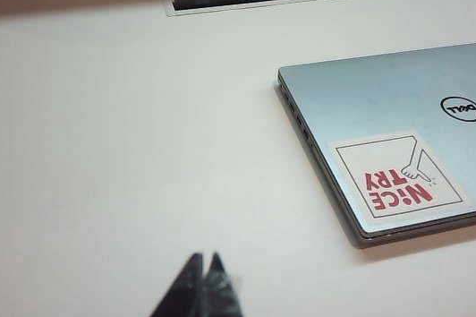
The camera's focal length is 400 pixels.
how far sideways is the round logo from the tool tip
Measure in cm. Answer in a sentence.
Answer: The left/right displacement of the round logo relative to the tool tip is 22.6 centimetres to the right.
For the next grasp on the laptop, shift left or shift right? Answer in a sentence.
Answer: With the gripper as reference, the laptop sits to the right.
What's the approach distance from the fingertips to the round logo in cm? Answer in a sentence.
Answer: The round logo lies ahead of the gripper tips, along the gripper axis, by 30.0 centimetres.
